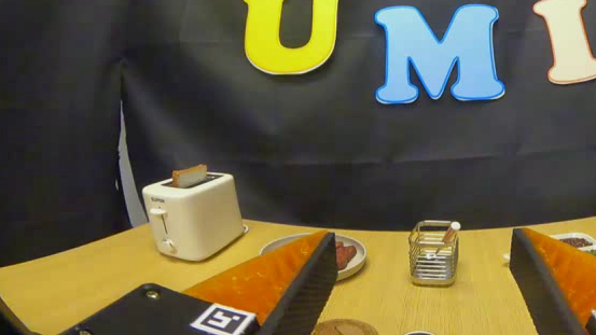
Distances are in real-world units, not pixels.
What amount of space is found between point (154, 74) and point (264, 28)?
46.5 cm

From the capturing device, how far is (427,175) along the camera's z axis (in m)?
0.812

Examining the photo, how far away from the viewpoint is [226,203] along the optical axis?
79.0 cm

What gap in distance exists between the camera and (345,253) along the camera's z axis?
626 millimetres

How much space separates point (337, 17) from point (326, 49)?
0.345 feet

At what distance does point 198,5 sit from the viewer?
41.25 inches

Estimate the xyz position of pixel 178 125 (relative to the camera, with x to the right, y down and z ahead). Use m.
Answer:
(-0.398, -0.131, 1.108)

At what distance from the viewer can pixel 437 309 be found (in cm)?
43.2

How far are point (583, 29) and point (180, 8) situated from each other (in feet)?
4.130

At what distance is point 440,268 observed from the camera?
487mm

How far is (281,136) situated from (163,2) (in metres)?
0.753

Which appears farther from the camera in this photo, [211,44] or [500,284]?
[211,44]

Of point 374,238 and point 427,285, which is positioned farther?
point 374,238

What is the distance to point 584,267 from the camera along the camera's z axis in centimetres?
9.2

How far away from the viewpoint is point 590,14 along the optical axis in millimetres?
568

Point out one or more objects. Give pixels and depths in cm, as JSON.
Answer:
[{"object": "wooden counter", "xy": [486, 331], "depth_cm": 35.4}]

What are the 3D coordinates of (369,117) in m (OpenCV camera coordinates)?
(0.176, -0.141, 0.856)

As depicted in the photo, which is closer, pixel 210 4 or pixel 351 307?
pixel 351 307
